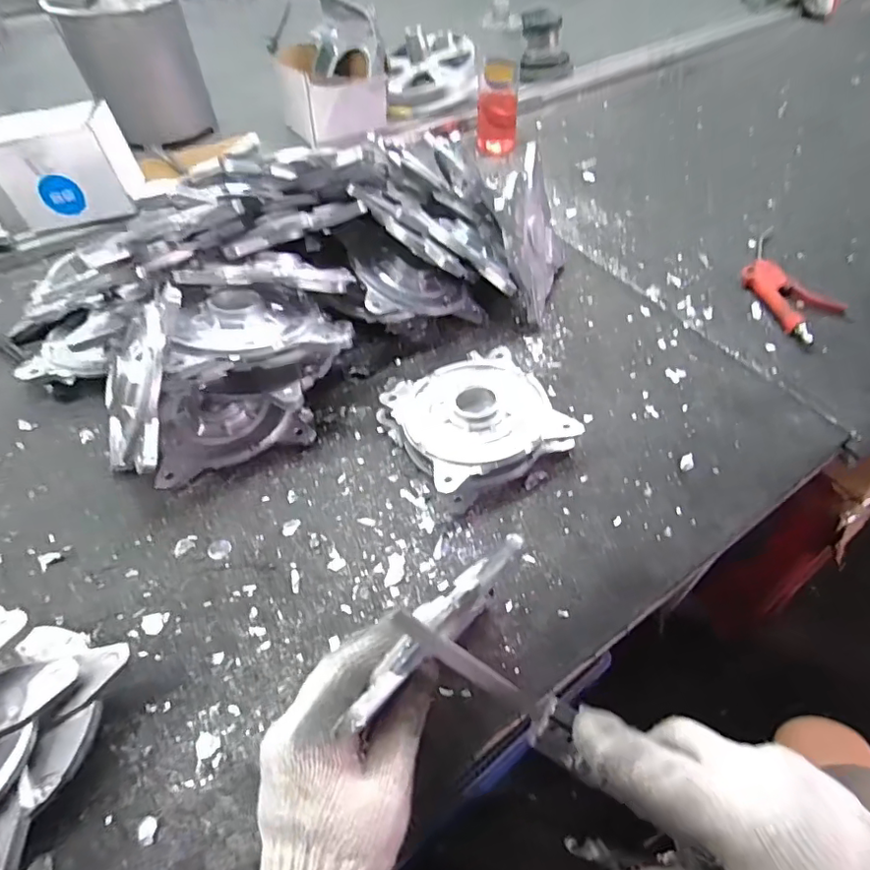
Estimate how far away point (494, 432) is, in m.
0.522
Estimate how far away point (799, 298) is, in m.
0.677
